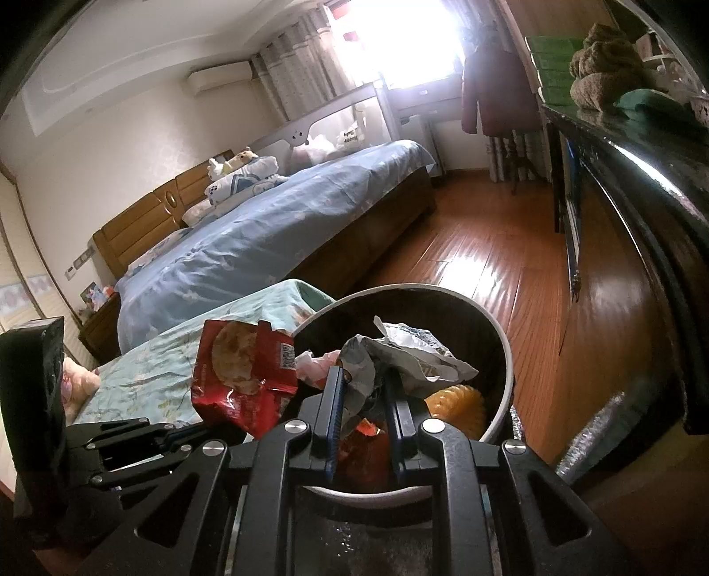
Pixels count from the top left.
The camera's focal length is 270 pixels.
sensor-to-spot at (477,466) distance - 6.2 cm.
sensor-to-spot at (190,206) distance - 220.3 cm.
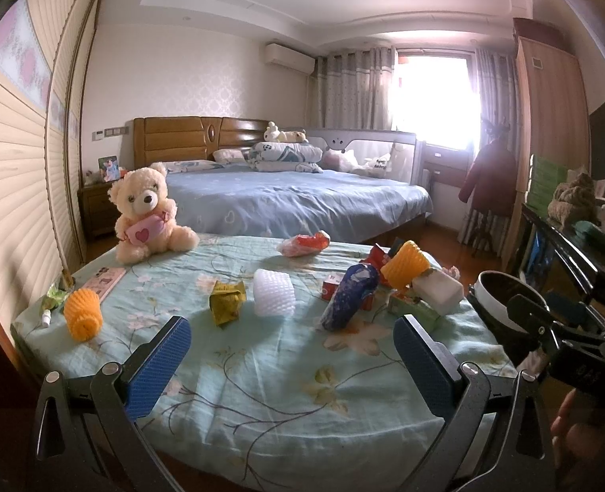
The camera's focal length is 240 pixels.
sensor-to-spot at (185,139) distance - 216.1 cm.
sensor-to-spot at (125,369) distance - 5.9 cm.
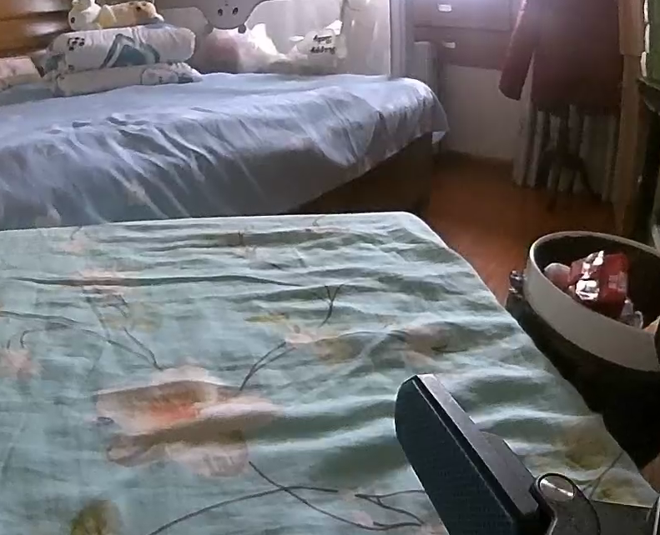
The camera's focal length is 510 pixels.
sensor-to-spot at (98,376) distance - 30.3 cm.
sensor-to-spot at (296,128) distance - 108.1 cm.
